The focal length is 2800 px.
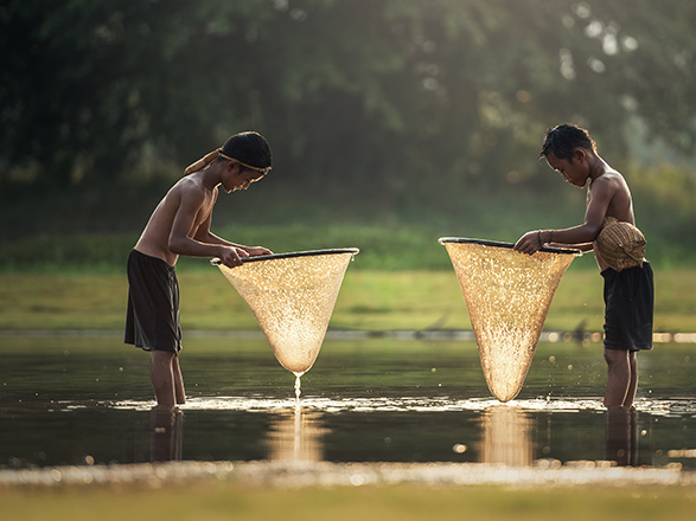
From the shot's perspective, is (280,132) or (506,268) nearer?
(506,268)

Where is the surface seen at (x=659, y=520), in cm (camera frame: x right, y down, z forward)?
(114, 95, 1024)

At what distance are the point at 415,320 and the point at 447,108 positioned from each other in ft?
101

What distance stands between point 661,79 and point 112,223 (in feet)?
47.9

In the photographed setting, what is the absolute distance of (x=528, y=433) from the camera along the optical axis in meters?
15.9

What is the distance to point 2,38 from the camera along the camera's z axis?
64.9 metres

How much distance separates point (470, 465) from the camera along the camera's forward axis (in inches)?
517

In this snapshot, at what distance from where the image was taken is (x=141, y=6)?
210 ft

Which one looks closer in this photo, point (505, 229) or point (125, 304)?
point (125, 304)

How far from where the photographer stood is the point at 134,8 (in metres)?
63.7

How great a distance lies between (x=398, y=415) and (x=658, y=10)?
52015 mm

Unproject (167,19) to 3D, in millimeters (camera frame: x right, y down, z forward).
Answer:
(-4028, -5393, 62570)

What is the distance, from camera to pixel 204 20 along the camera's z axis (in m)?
61.2

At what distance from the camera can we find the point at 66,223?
2578 inches

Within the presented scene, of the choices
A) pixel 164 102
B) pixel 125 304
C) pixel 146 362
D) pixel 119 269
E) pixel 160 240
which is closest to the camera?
pixel 160 240

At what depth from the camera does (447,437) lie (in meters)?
15.6

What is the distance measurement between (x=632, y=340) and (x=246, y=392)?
4036mm

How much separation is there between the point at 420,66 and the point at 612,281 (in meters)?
53.2

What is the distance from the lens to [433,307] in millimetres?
44300

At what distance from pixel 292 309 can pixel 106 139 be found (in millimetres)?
46936

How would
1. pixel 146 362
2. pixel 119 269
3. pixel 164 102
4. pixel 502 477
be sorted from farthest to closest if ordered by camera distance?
pixel 164 102 → pixel 119 269 → pixel 146 362 → pixel 502 477

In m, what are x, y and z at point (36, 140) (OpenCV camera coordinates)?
(-7.66, -2.96, 68.80)

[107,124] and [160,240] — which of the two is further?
[107,124]
